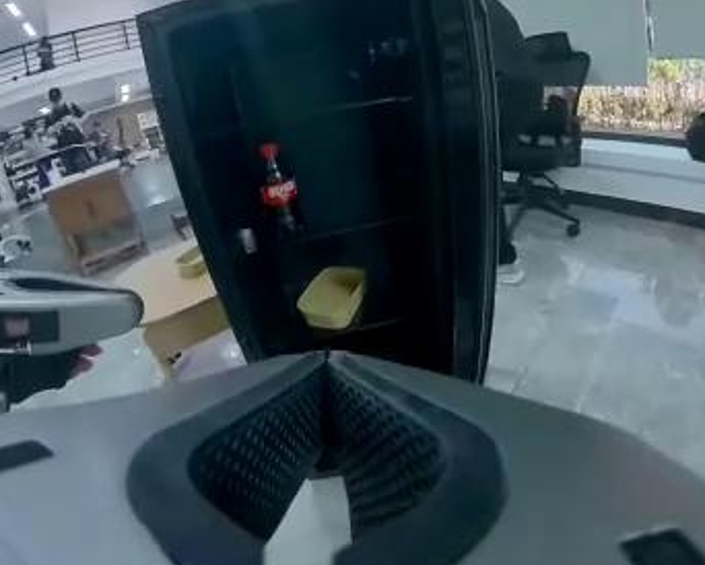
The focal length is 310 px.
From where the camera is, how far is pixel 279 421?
88 mm

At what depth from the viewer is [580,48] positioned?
4.351ft

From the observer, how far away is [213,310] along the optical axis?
831 mm

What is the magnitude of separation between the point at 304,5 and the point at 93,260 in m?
2.55

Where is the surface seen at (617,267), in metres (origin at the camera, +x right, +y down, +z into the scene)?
(1.273, -0.010, 1.278)

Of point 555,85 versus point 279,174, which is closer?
point 279,174

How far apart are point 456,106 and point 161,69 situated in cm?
35.9

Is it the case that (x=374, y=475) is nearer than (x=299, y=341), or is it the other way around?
(x=374, y=475)

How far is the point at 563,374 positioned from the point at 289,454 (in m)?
1.13

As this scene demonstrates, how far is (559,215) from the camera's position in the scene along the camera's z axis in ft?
5.32

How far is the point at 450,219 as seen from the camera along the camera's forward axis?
1.379 ft

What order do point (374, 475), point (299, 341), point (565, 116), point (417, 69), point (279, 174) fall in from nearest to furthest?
point (374, 475), point (417, 69), point (279, 174), point (299, 341), point (565, 116)

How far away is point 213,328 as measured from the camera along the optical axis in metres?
0.86

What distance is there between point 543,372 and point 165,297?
1.18 metres

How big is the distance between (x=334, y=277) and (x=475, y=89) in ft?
1.60

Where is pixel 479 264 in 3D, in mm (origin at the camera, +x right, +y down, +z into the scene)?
(182, -21, 436)

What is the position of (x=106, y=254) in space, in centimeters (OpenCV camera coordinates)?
(-185.9, -12.5, 198.5)

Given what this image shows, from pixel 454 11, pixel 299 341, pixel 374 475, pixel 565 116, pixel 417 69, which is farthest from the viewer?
pixel 565 116

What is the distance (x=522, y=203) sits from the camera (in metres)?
1.71

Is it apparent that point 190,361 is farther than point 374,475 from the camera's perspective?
Yes

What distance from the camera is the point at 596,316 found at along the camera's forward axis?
108.7cm

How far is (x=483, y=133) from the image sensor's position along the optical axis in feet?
1.07

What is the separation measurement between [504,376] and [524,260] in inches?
27.47
